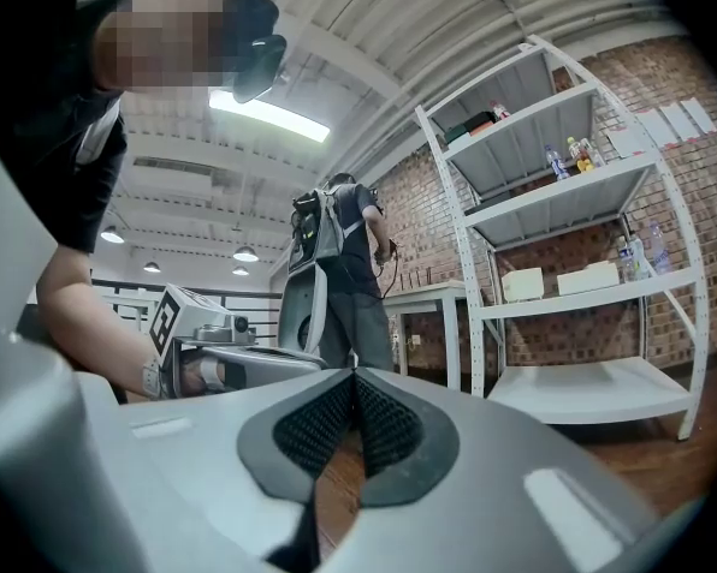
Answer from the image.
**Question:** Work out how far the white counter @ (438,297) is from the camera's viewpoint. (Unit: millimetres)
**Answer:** About 892 millimetres

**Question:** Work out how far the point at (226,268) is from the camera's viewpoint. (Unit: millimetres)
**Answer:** About 4639 millimetres

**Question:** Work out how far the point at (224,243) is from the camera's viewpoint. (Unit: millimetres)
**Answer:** About 4346 millimetres

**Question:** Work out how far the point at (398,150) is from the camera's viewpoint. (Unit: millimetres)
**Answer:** About 1859 millimetres

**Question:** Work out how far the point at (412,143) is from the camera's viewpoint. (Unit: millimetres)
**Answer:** About 1692 millimetres

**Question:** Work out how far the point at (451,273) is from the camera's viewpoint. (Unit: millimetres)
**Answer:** About 1365 millimetres

